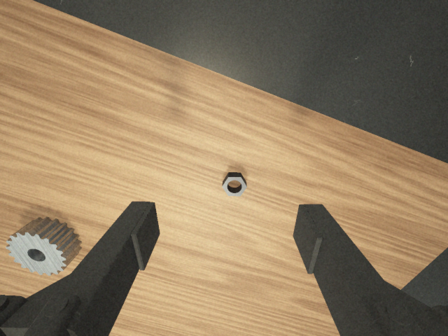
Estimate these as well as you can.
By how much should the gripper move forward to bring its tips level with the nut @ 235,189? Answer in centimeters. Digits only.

5.7

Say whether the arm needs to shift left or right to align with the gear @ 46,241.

left

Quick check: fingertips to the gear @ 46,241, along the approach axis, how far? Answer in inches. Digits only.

1.7

